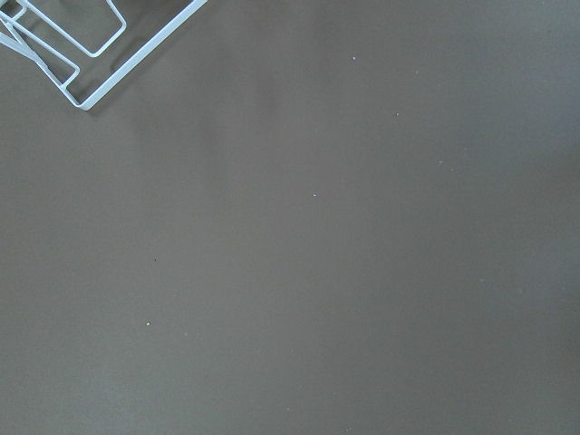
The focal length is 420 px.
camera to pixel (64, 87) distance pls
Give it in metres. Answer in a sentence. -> From where the picture was taken, pixel (64, 87) is about 0.39 metres away.
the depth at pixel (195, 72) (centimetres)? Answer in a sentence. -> The distance from the camera to pixel (195, 72) is 39 centimetres.
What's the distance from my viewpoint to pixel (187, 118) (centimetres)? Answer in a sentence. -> Seen from the camera, pixel (187, 118) lies at a depth of 40 centimetres.
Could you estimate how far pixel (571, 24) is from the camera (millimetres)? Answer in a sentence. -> Along the camera's viewing axis, pixel (571, 24) is 387 millimetres out.
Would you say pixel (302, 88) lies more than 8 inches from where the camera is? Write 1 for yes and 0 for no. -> 1
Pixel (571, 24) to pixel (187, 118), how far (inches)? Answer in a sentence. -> Taking depth into account, pixel (571, 24) and pixel (187, 118) are 14 inches apart.
